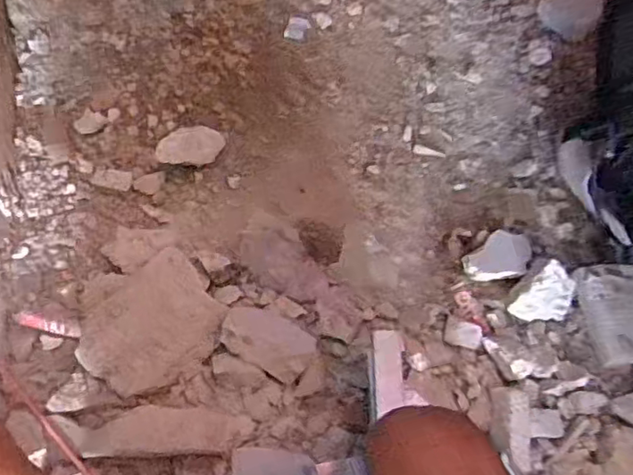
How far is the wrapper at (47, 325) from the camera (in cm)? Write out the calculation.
Edges: (14, 318), (80, 331)
Actual size: about 9.8 cm
Size in pixels = sqrt((80 - 14)^2 + (331 - 318)^2) = 67 px
Focal length: about 590 px
Distance = focal length * actual size / size in pixels = 590 * 9.8 / 67 = 86.3 cm
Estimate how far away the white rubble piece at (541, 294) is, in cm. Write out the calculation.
Edges: (507, 305), (573, 305)
Actual size: about 9.4 cm
Size in pixels = 573 - 507 = 66 px
Distance = focal length * actual size / size in pixels = 590 * 9.4 / 66 = 84.0 cm
